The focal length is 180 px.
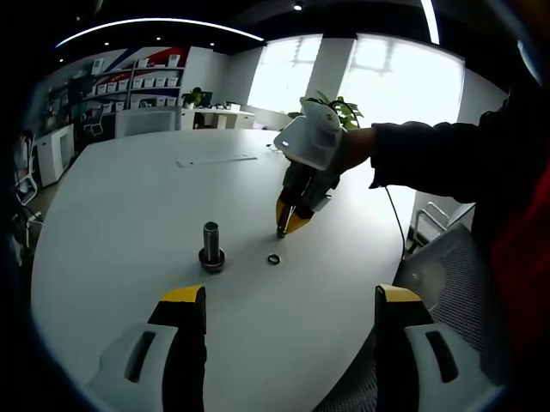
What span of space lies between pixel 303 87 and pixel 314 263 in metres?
3.459

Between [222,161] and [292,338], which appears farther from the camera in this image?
[222,161]

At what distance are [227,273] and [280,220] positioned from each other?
0.128m

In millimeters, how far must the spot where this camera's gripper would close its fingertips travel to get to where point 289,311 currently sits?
102

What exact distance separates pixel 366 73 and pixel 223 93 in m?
3.884

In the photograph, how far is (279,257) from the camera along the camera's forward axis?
273mm

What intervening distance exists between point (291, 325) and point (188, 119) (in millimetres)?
2811

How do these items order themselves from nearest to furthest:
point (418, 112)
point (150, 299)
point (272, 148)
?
point (150, 299) < point (272, 148) < point (418, 112)

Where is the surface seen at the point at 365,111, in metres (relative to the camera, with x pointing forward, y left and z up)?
(2.222, -1.200, 1.479)

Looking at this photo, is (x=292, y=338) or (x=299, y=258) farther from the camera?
(x=299, y=258)

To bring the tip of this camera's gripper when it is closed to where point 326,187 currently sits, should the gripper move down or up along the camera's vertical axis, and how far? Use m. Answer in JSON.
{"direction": "up", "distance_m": 0.090}

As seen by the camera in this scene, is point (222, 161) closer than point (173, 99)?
Yes

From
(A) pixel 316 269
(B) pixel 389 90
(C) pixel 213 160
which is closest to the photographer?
(A) pixel 316 269

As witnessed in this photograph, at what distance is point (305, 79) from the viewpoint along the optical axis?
2717mm

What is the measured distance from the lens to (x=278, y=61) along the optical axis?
2.941 meters

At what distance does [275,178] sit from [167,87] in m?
4.527

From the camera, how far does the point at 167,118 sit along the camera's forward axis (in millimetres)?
775

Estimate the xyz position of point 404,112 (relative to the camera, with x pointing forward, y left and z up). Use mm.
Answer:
(1847, -1657, 1369)

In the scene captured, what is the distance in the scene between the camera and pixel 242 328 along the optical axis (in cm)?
16.3

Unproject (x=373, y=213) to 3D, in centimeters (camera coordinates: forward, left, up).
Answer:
(51.4, -27.2, -0.9)

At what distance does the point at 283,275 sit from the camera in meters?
0.244

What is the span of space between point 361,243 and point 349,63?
3.085 meters

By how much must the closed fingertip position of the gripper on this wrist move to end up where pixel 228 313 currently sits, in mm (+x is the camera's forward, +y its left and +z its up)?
(57, 67, -57)

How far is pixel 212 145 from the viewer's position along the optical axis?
0.704 metres

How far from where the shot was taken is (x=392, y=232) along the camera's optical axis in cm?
44.0

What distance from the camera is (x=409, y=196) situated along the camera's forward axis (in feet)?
2.833

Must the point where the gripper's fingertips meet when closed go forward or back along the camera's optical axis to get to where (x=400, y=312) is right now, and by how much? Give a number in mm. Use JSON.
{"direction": "back", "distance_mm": 47}
